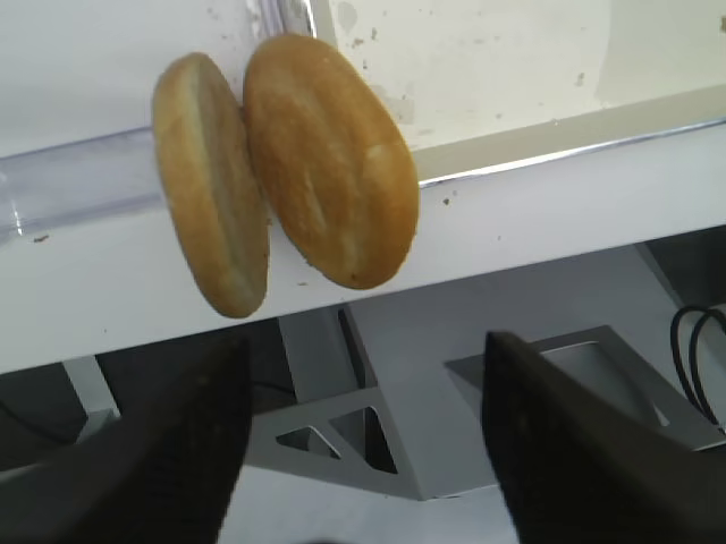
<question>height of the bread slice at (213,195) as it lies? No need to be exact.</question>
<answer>Approximately 0.10 meters.</answer>
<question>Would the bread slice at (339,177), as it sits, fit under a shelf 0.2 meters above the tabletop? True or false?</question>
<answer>True.</answer>
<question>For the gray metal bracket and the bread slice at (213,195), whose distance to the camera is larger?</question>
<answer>The gray metal bracket.</answer>
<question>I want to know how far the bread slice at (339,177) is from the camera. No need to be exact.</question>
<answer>Approximately 0.18 meters.</answer>
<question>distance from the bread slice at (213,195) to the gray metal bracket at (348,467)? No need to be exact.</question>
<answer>Approximately 0.27 meters.</answer>
